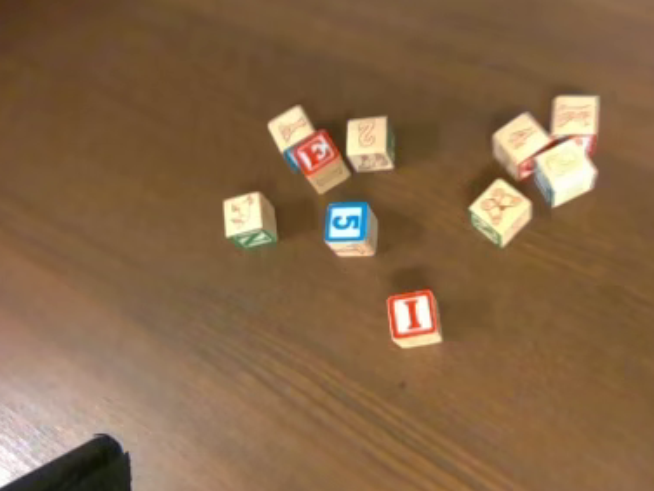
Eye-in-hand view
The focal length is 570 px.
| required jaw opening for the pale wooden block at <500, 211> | 0.037 m |
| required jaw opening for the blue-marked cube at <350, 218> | 0.037 m |
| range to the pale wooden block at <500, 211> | 0.380 m |
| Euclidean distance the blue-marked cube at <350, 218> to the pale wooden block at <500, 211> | 0.104 m |
